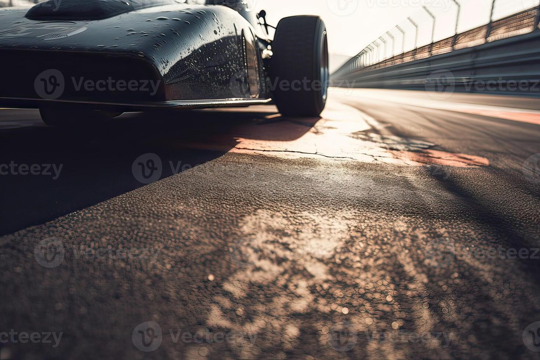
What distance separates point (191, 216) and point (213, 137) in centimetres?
102

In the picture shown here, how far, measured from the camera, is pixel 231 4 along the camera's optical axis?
2332mm

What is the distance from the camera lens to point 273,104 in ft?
7.94

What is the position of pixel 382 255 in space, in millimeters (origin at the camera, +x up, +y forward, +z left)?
(-161, 696, -241)

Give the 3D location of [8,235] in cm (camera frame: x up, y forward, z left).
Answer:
(-11, 67, 54)

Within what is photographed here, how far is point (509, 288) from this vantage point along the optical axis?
0.59 m

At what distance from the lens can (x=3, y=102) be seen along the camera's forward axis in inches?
44.0

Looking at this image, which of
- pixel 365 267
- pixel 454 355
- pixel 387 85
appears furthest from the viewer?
pixel 387 85

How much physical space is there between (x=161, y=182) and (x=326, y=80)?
223 centimetres

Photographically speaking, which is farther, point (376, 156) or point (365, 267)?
point (376, 156)

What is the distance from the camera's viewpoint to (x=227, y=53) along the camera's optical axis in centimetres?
154

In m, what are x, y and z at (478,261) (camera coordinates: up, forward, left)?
(-0.17, 0.68, -0.44)

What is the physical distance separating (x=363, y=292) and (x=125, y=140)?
1.36m

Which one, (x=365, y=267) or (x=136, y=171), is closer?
(x=365, y=267)

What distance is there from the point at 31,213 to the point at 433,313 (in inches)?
34.5

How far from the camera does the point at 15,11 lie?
1.50 m

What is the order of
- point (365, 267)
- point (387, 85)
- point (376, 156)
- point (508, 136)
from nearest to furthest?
point (365, 267) → point (376, 156) → point (508, 136) → point (387, 85)

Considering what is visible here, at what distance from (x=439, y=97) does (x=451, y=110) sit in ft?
9.80

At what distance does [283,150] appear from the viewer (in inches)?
61.9

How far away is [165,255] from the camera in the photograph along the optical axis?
2.12ft

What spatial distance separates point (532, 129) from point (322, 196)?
7.90ft

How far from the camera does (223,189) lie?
40.5 inches

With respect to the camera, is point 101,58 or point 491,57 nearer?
point 101,58
